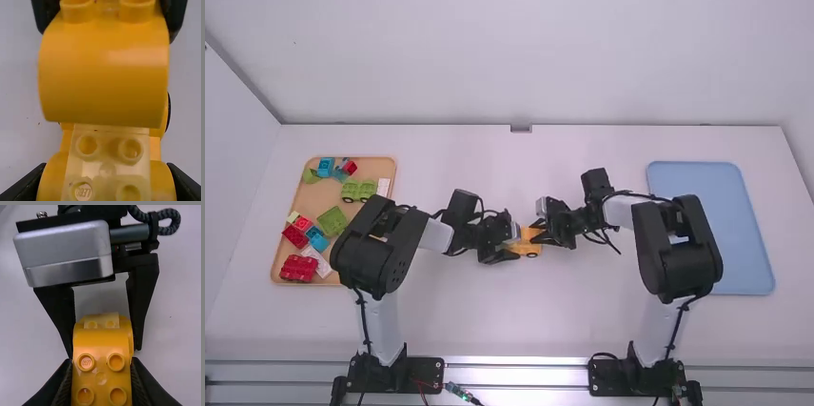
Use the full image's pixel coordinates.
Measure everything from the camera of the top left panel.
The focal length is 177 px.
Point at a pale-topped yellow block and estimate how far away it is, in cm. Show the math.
Position in the image: (106, 170)
Opposite edges: (66, 170), (150, 170)
Size in pixels = 150 - 66 = 84 px
Real size ≈ 3.1 cm
Distance from the camera = focal length × real size / size in pixels = 177 × 3.1 / 84 = 6.5 cm
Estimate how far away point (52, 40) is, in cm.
4.5
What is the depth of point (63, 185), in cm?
6.2
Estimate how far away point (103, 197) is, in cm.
6.1
